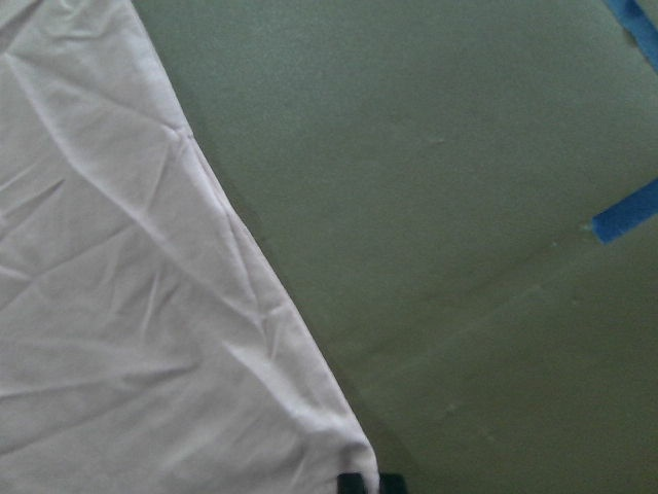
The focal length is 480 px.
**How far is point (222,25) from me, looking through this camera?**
Roughly 179 mm

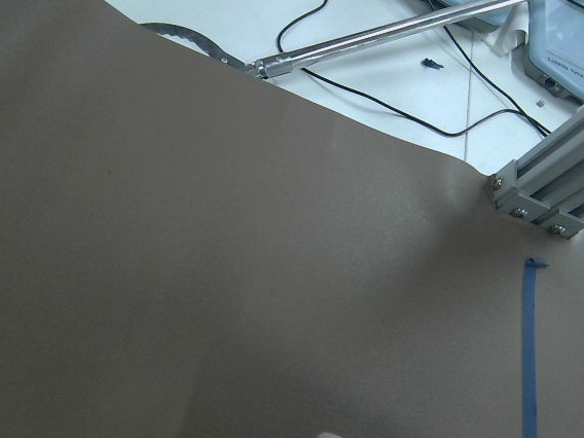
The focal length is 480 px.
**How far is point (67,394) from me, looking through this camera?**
Roughly 213 mm

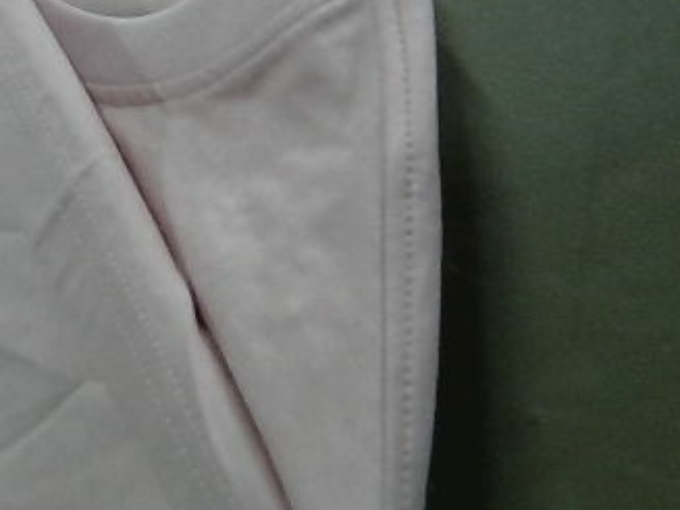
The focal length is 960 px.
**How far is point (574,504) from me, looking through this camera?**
Roughly 207 mm

